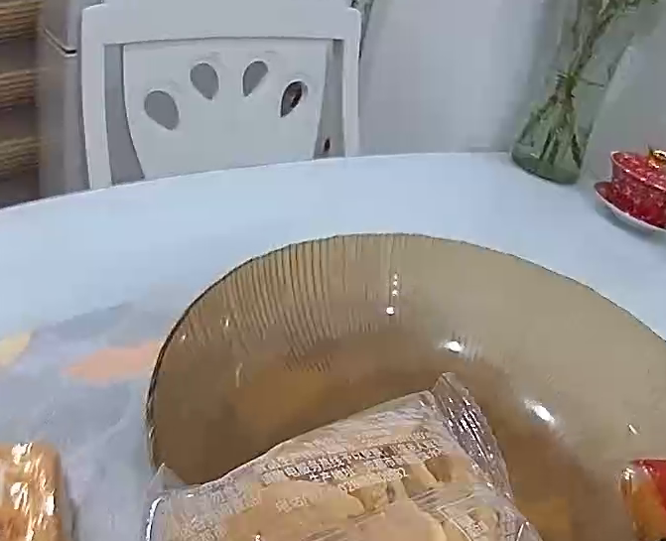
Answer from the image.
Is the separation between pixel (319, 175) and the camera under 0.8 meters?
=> Yes.
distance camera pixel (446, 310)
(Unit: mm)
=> 329 millimeters.
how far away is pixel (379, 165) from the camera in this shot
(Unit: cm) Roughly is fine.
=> 68 centimeters.
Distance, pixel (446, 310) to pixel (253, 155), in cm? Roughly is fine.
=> 47 centimeters.
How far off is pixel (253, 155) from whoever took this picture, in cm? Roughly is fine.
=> 74 centimeters.
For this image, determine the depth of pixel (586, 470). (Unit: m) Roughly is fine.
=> 0.27 meters.
